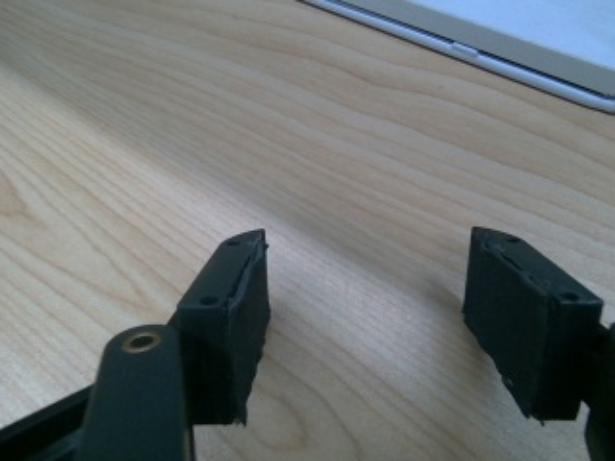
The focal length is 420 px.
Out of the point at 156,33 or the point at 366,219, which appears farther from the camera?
the point at 156,33

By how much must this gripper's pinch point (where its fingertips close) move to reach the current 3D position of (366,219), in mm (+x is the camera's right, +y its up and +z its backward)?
(2, 10, -11)

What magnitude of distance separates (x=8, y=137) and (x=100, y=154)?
35 mm

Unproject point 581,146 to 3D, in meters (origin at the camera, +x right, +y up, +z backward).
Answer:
(0.091, 0.028, -0.133)

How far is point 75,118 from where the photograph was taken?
0.495 ft

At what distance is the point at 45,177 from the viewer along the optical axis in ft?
0.45

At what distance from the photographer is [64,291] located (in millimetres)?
116

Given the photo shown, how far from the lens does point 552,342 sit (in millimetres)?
63

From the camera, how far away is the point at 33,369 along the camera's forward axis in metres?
0.10

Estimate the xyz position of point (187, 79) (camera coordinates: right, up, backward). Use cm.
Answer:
(-4.5, 5.7, -15.9)

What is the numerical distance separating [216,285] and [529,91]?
13.6 centimetres

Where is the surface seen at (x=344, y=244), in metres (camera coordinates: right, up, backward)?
(0.011, -0.004, -0.119)

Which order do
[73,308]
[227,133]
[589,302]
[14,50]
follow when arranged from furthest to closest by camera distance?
[14,50] → [227,133] → [73,308] → [589,302]

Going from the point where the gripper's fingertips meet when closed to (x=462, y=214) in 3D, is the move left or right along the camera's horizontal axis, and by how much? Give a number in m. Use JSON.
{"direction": "right", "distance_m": 0.031}

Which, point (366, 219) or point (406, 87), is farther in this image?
point (406, 87)

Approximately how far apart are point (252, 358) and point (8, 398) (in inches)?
2.64

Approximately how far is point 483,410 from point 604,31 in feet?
0.44

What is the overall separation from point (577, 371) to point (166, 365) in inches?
2.47

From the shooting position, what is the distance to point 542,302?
0.06 m

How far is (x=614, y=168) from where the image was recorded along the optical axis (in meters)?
0.13

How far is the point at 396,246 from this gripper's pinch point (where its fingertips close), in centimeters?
1.2

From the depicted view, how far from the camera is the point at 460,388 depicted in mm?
97

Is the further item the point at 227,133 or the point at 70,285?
the point at 227,133

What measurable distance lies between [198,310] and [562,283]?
0.06 metres

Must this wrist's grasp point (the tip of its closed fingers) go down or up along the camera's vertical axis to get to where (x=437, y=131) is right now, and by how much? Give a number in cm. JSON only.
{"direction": "up", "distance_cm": 4.0}

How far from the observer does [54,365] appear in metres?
0.11

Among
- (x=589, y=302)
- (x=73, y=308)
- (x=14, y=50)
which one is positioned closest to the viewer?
(x=589, y=302)
